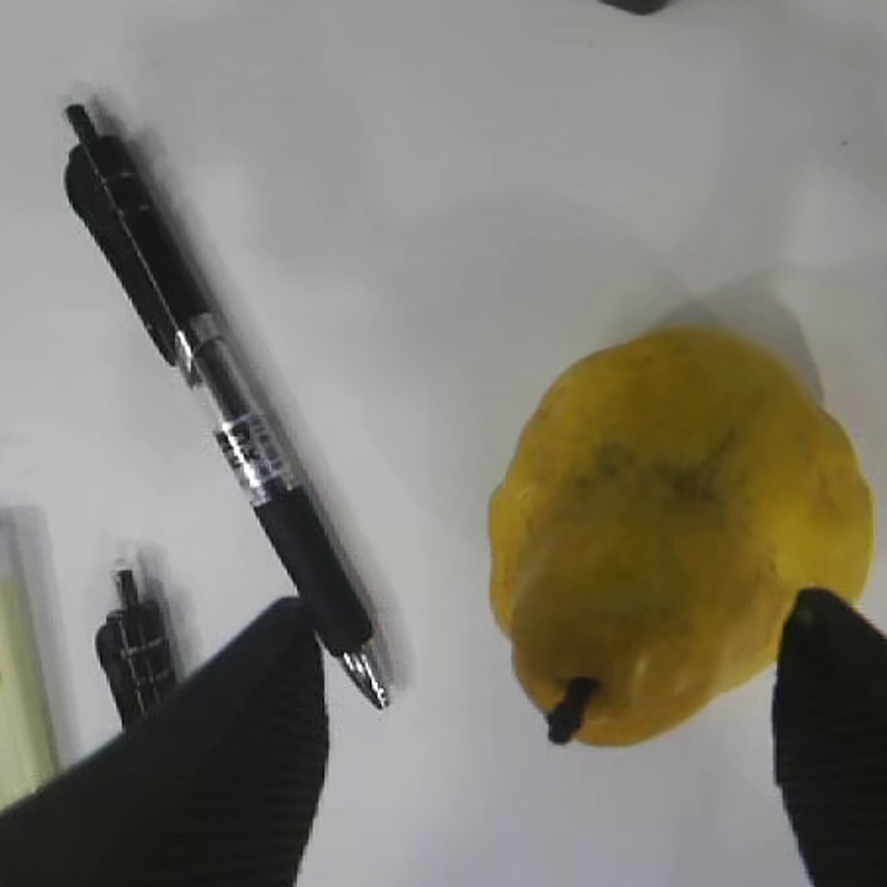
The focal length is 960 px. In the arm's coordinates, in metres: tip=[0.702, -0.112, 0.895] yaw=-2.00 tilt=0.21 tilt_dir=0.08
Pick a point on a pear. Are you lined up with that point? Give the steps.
Pear: pixel (677, 524)
Spot straight below the gripper: (557, 547)
Error right in the picture ~ 0.018 m
Error up in the picture ~ 0.003 m
Picture right, in the arm's axes = (cos(yaw), sin(yaw)) = (cos(-2.00), sin(-2.00)) = (-0.416, -0.909)
Picture up, in the arm's axes = (-sin(yaw), cos(yaw)) = (0.909, -0.416)
Move = error right * picture right + error up * picture up = 0.018 * (-0.416, -0.909) + 0.003 * (0.909, -0.416) = (-0.005, -0.018) m
Goal = tip + move = (0.702, -0.112) + (-0.005, -0.018) = (0.697, -0.130) m
Distance to move = sqrt((-0.005)**2 + (-0.018)**2) = 0.019 m
Lined up (within 0.02 m)? 0.019 < 0.02, so yes
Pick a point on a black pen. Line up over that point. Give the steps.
Black pen: pixel (215, 408)
Spot straight below the gripper: (557, 547)
Error right in the picture ~ -0.081 m
Error up in the picture ~ 0.005 m
Picture right, in the arm's axes = (cos(yaw), sin(yaw)) = (cos(-2.00), sin(-2.00)) = (-0.416, -0.909)
Picture up, in the arm's axes = (-sin(yaw), cos(yaw)) = (0.909, -0.416)
Move = error right * picture right + error up * picture up = -0.081 * (-0.416, -0.909) + 0.005 * (0.909, -0.416) = (0.038, 0.072) m
Goal = tip + move = (0.702, -0.112) + (0.038, 0.072) = (0.740, -0.040) m
Distance to move = sqrt(0.038**2 + 0.072**2) = 0.081 m
Lined up before moving (within 0.02 m)? 0.081 >= 0.02, so no
